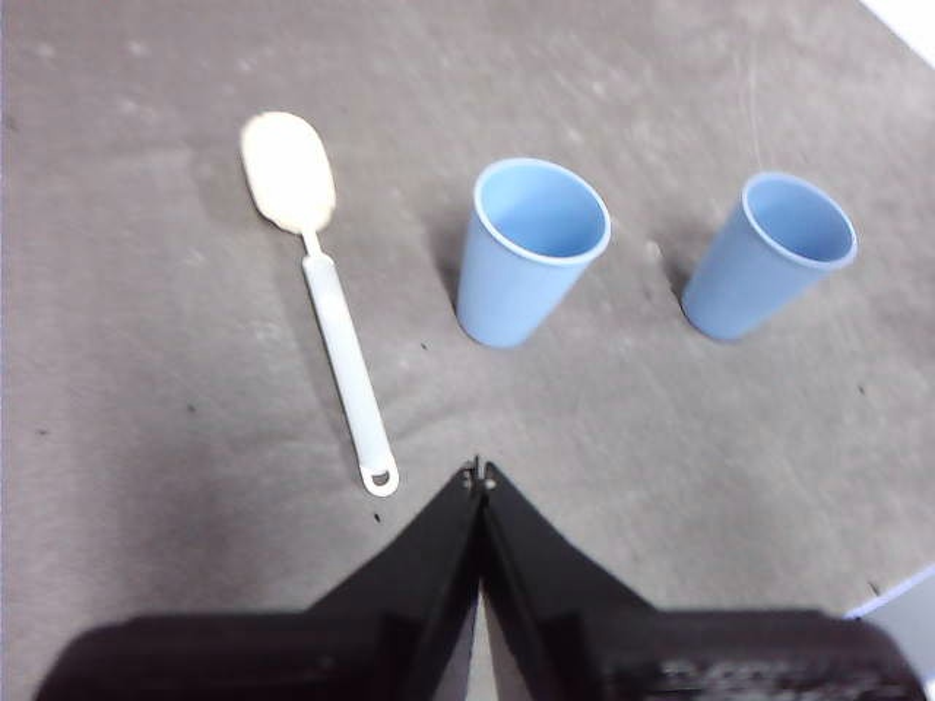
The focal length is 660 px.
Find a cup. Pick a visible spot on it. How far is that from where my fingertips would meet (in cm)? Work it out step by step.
Where the fingertips would meet: pixel (478, 485), depth ~ 13.3 cm
Cup: pixel (541, 222), depth ~ 44.1 cm
Forward = object depth - fingertip depth = 44.1 - 13.3 = 30.8 cm
Right of the fingertips ~ 4.2 cm
Down from the fingertips ~ -11.3 cm
Straight-line distance = sqrt(forward**2 + right**2 + down**2) = sqrt(30.8**2 + 4.2**2 + (-11.3)**2) = 33.1 cm
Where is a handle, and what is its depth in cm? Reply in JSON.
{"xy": [374, 456], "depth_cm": 38.1}
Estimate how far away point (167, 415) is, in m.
0.371
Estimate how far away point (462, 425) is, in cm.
41.6
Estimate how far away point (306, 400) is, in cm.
39.7
